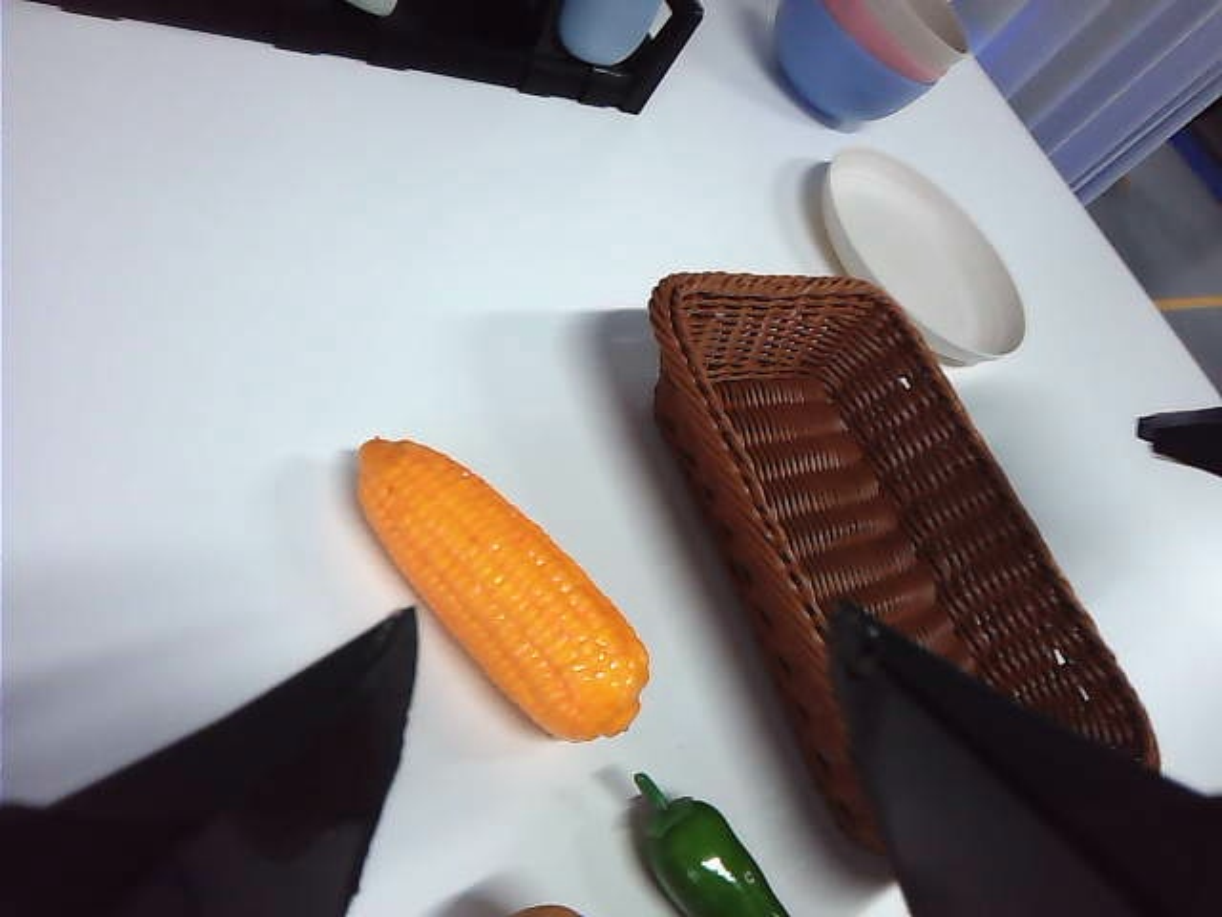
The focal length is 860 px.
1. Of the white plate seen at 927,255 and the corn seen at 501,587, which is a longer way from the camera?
The white plate.
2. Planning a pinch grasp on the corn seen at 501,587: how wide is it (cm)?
The corn seen at 501,587: about 5.0 centimetres.
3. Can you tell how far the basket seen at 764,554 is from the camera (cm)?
34.5 centimetres or so.
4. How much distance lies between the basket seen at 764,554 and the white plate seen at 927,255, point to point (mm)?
~456 millimetres
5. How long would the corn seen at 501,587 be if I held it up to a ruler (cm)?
14.0 centimetres or so.
